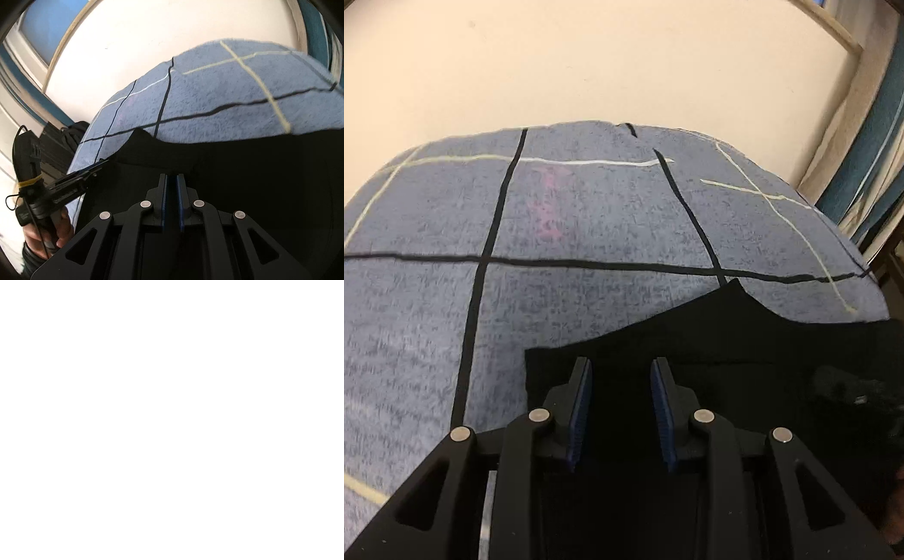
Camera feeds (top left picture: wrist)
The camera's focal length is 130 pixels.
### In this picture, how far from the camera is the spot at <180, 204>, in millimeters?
80 mm

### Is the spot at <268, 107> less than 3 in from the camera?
Nope

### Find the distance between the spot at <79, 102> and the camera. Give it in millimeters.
805 mm

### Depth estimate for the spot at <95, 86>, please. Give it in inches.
26.1 in

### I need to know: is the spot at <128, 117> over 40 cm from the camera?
Nope

